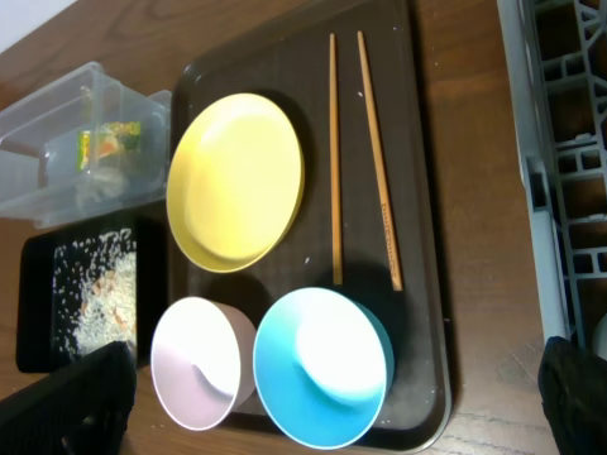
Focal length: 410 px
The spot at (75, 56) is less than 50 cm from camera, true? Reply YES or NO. NO.
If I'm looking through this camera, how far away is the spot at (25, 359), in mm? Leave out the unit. 591
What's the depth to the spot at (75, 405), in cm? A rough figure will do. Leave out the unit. 8
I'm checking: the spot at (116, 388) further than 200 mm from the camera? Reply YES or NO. NO.
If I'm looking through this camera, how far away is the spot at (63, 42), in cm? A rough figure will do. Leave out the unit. 71
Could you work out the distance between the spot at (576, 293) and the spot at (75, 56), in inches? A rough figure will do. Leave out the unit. 30
